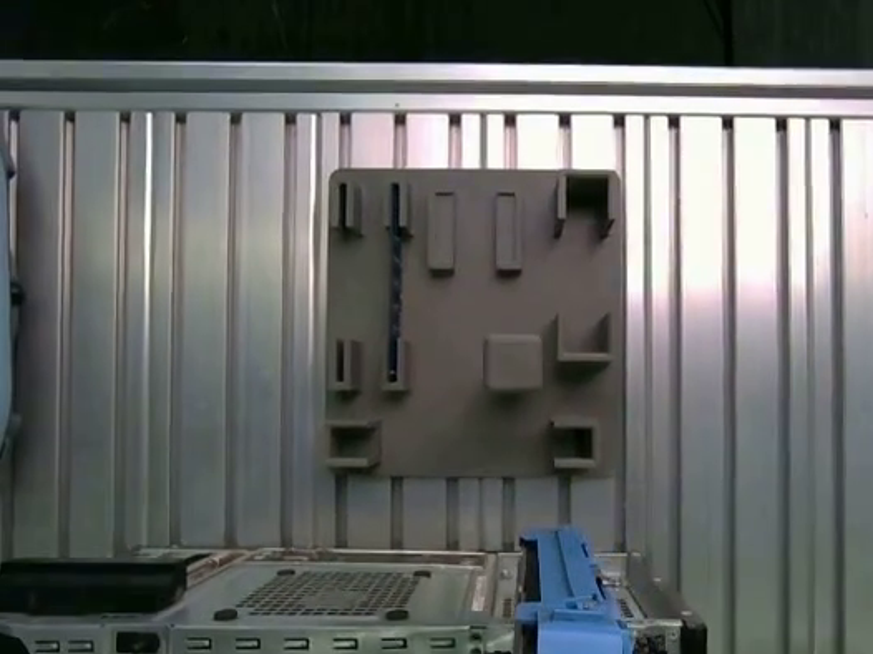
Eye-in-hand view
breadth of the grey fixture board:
8 inches
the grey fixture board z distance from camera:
18 inches
